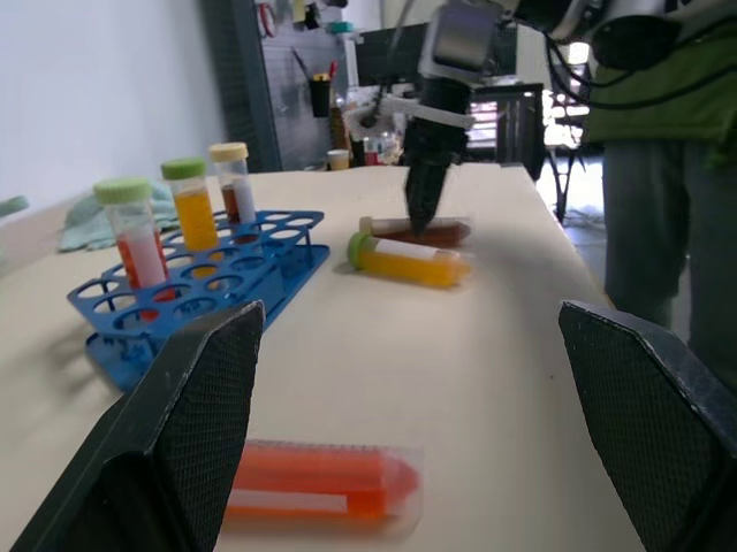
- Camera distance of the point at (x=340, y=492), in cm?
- Around 18.5 centimeters.
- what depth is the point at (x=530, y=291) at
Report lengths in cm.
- Around 36.4 centimeters.
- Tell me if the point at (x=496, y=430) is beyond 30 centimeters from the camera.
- No.
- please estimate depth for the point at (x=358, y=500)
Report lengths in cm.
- Around 18.4 centimeters.
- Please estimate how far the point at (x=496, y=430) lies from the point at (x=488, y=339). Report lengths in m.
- Around 0.086 meters.
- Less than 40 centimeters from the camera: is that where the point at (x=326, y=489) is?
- Yes.
